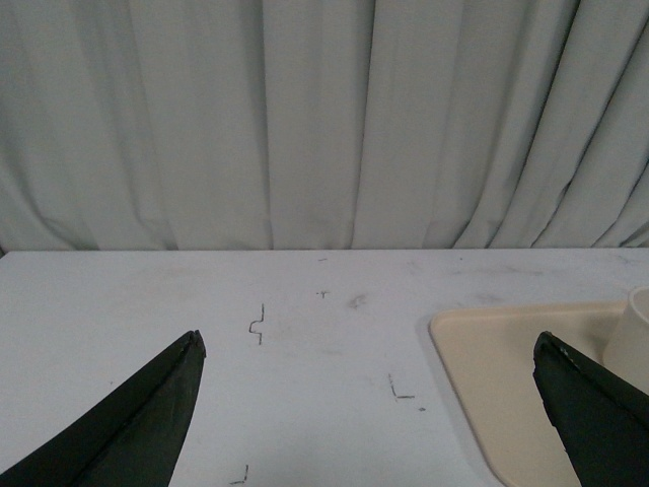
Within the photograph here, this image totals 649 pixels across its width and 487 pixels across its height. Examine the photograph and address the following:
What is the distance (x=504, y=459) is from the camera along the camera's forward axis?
337 mm

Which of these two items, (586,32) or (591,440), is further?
(586,32)

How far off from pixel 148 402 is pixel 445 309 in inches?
18.60

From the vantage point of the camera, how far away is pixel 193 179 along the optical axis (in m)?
0.53

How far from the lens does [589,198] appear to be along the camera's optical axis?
0.57 meters

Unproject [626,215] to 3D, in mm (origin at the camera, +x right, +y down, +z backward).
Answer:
(452, -51, -601)

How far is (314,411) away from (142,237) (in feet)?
1.24

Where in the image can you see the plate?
(502, 375)

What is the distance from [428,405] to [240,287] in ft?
0.92

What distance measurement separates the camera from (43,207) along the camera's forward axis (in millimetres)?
558

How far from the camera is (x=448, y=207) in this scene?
586 millimetres

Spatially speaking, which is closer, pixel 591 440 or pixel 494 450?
pixel 591 440

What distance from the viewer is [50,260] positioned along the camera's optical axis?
590 millimetres

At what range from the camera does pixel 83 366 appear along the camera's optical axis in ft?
1.37

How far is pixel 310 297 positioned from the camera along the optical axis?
52.4 cm

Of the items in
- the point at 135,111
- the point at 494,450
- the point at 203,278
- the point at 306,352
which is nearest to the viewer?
the point at 494,450

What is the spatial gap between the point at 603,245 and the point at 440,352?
15.66 inches

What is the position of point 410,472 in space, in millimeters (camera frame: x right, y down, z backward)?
(70, 182, -328)
